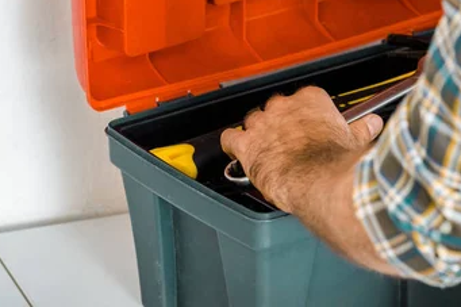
**Tell me the actual length of the shirt cuff at (400, 225). In centimetres, please. Digits only.**
11

**Depth estimate for the shirt cuff at (400, 225), please. In centimetres, please. Digits only.**
144

